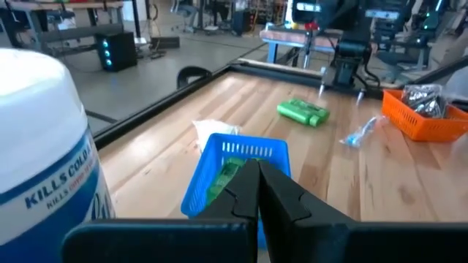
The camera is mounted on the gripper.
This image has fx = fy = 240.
[request] Between the orange basket near 425,128 and the blue basket near 244,147, which is further from where the shot was taken?
[reply] orange basket
[request] What is the depth value of the green Pert bottle near 301,110? (Unit: m) Leave out the unit.
[reply] 0.521
[request] What would a ruler say the green Pert bottle near 301,110 is, lengthwise? (Unit: m) Leave out the unit.
[reply] 0.106
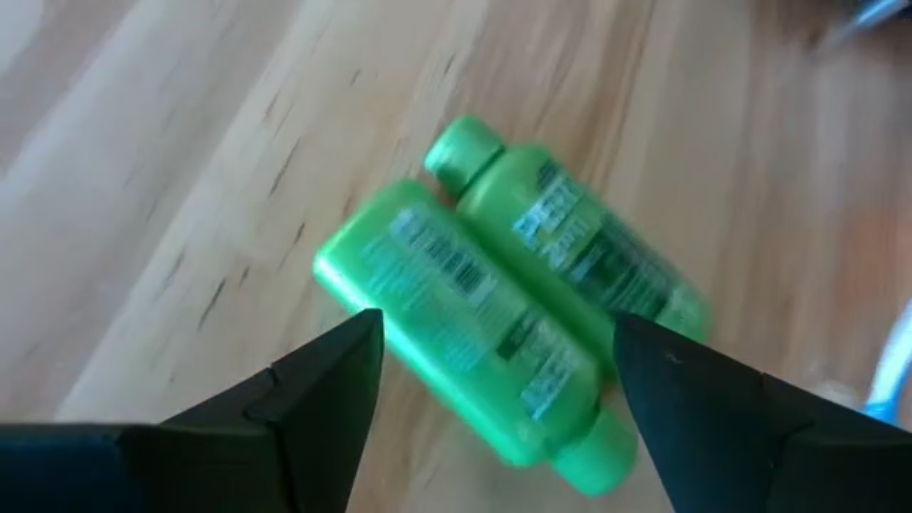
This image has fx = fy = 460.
[request] What is the depth value of the green Pert bottle near 495,356? (Unit: m) Leave out the unit.
[reply] 0.119
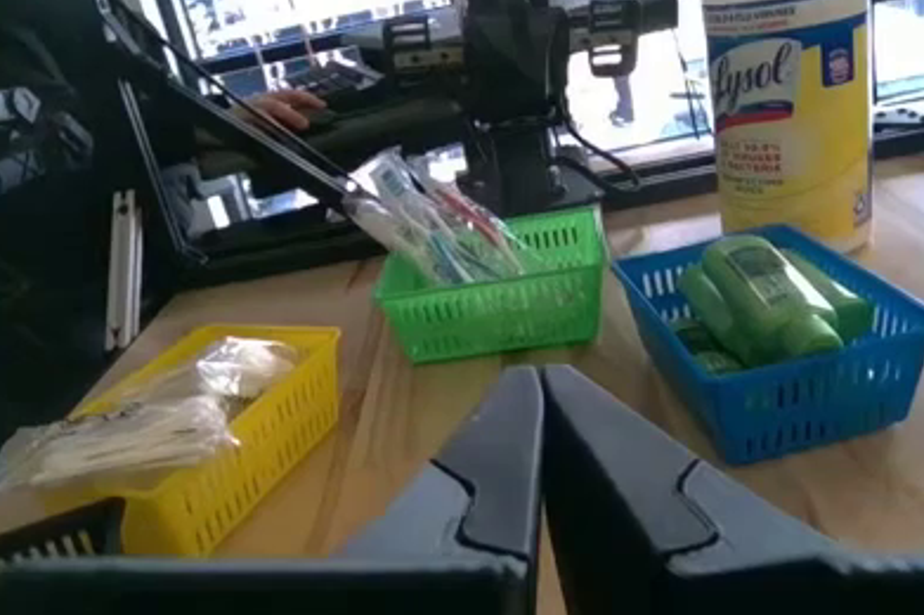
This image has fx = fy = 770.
[request] What is the depth value of the bright green bottle near 757,303? (Unit: m) Leave out the unit.
[reply] 0.358
